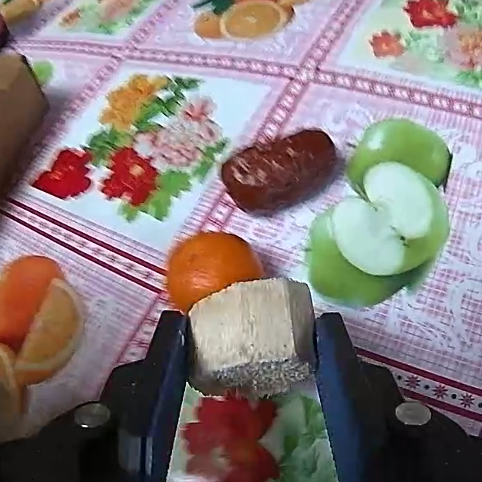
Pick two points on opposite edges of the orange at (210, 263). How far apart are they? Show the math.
Actual size: about 3.0 cm
Endpoints: (166, 284), (250, 246)
Apparent size = sqrt((250 - 166)^2 + (284 - 246)^2) = 92 px
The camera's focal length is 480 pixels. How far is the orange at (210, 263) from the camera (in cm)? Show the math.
Distance = focal length * actual size / apparent size = 480 * 3.0 / 92 = 15.7 cm
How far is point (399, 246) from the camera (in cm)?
16.5
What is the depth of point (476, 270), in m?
0.152
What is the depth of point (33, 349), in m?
0.171
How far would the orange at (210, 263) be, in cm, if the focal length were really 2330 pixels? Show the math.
Distance = focal length * actual size / apparent size = 2330 * 3.0 / 92 = 76.0 cm
